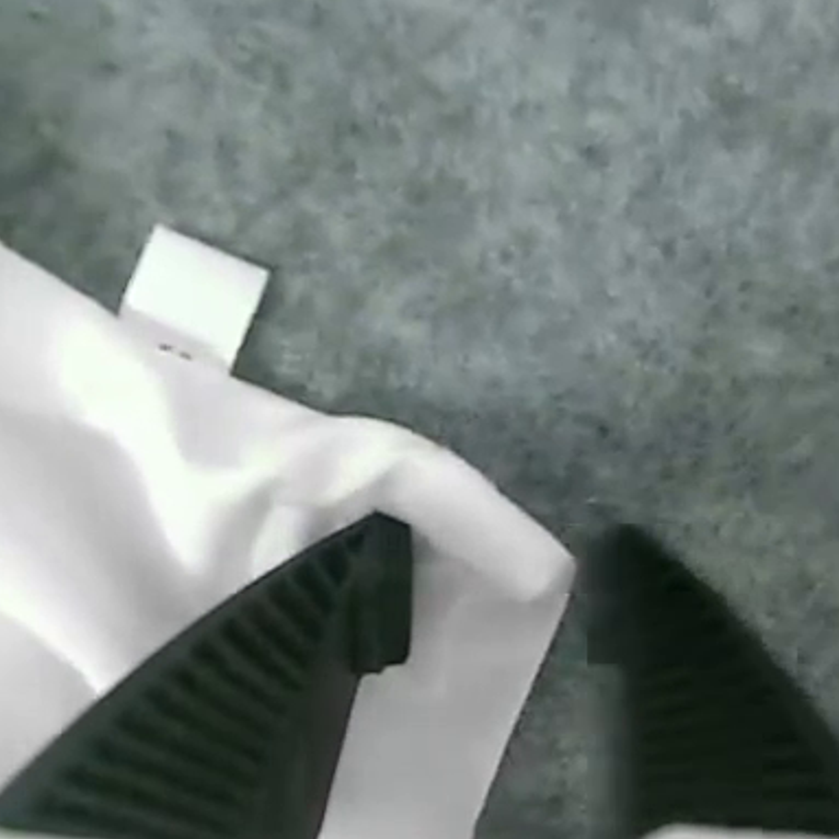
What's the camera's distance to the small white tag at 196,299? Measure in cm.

11cm, roughly.

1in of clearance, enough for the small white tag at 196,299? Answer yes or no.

yes

